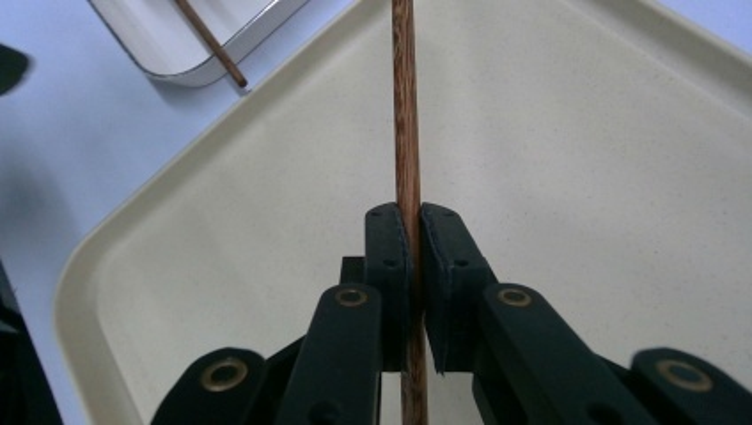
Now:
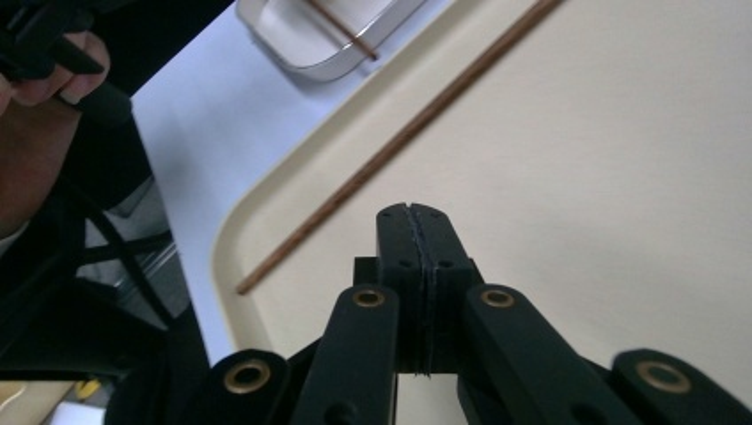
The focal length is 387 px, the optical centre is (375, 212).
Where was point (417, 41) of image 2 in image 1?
[291, 62]
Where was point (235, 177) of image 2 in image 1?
[81, 198]
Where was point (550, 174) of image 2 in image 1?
hidden
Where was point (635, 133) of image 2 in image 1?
[493, 202]
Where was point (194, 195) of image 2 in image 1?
[27, 216]
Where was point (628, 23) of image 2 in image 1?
[497, 80]
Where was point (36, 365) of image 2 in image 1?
out of view
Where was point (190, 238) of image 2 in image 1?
[30, 275]
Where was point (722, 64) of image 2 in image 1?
[566, 142]
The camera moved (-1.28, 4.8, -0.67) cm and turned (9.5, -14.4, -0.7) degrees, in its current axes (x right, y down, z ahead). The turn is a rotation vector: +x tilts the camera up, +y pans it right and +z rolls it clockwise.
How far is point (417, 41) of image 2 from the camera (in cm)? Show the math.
In image 1: (291, 62)
Lens distortion: small
Corrected for the turn = (291, 62) rotated by (-9.5, 14.4, 0.7) degrees = (393, 134)
Shift in y = 134 - 41 = 93 px
Pixels from centre = 134 - 212 = -78 px
Depth = (focal length × move down - pixels from centre × move ahead) / shift = (387 × 4.8 - (-78) × (-0.67)) / 93 = (1857.6 - 52.26) / 93 = 1805.34 / 93 = 19.4 cm
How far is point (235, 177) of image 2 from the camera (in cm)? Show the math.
In image 1: (81, 198)
Lens distortion: small
Corrected for the turn = (81, 198) rotated by (-9.5, 14.4, 0.7) degrees = (211, 258)
Shift in y = 258 - 177 = 81 px
Pixels from centre = 258 - 212 = 46 px
Depth = (focal length × move down - pixels from centre × move ahead) / shift = (387 × 4.8 - 46 × (-0.67)) / 81 = (1857.6 - (-30.82)) / 81 = 1888.42 / 81 = 23.3 cm
